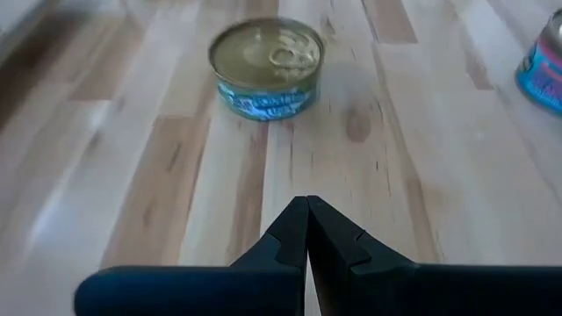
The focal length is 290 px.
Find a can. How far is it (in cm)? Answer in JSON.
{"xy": [266, 53], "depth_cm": 20.3}
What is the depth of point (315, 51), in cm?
20.3
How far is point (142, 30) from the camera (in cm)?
28.8
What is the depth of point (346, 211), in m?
0.169
